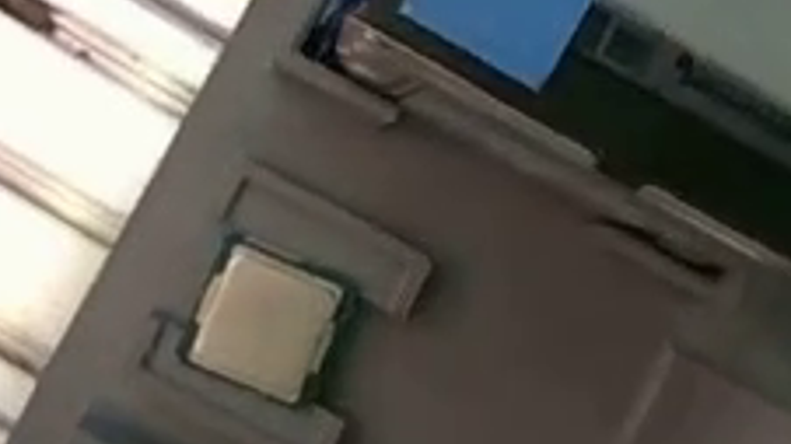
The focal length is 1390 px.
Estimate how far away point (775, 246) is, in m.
0.225
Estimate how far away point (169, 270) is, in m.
0.364
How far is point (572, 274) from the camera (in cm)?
36.9
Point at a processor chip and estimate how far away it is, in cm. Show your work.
Pixel: (267, 319)
Edges: (203, 295), (323, 352)
Size in the image = sqrt((323 - 203)^2 + (352 - 295)^2) = 133 px
True size: about 3.4 cm
Distance = focal length * true size / size in the image = 1390 * 3.4 / 133 = 35.5 cm
